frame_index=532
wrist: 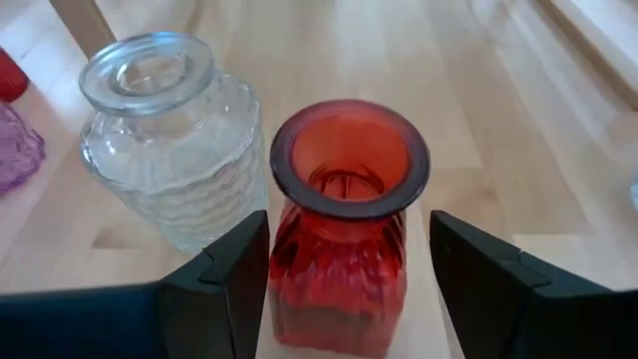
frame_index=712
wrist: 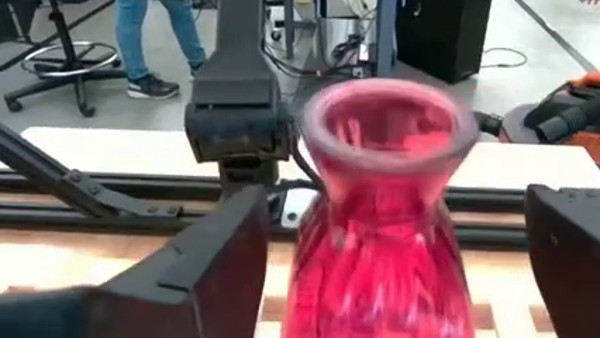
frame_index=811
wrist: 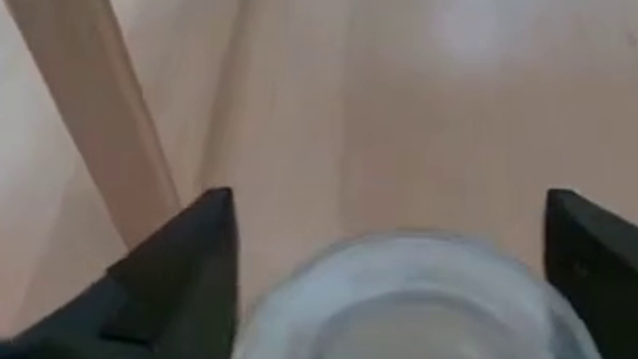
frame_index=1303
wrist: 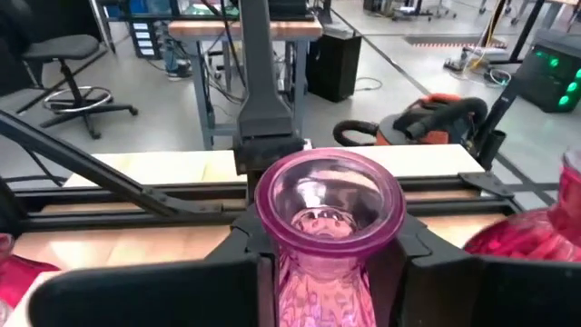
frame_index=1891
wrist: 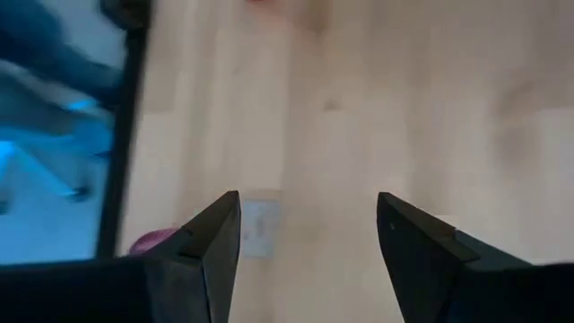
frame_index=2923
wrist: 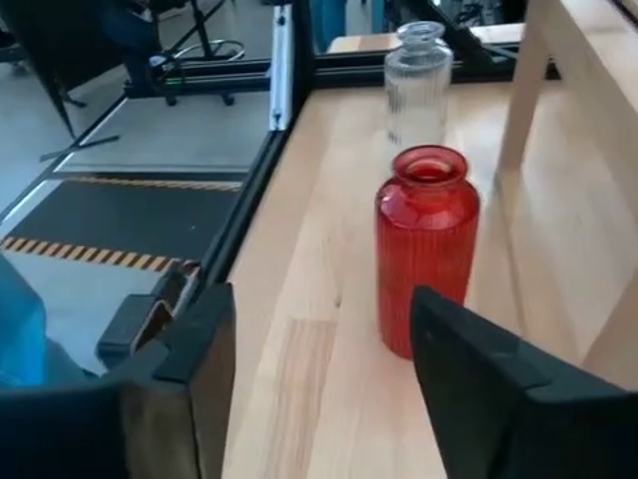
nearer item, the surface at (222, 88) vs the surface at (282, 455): surface at (282, 455)
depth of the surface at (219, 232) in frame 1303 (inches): 16
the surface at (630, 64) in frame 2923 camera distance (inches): 7
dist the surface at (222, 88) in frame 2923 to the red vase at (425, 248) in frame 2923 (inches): 20
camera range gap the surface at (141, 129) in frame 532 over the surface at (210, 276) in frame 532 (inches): 2
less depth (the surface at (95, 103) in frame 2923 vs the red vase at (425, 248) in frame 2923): red vase at (425, 248) in frame 2923
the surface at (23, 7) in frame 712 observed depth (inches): 126
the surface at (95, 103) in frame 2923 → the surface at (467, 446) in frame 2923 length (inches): 126
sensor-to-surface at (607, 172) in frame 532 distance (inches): 8
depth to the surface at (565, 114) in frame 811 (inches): 10
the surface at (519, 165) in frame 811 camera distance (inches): 9
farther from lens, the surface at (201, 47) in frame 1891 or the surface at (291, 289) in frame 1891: surface at (201, 47) in frame 1891
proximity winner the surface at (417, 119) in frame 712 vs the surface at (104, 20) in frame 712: surface at (417, 119) in frame 712
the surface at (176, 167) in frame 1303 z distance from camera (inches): 21
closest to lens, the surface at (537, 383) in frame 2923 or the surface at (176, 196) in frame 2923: surface at (537, 383) in frame 2923
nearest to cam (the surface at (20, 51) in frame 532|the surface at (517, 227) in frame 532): surface at (517, 227) in frame 532
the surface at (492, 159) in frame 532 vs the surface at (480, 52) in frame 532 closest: surface at (492, 159) in frame 532
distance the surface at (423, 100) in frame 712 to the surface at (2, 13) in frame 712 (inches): 146
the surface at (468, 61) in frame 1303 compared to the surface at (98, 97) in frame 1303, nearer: surface at (98, 97) in frame 1303
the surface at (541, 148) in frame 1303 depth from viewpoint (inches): 84
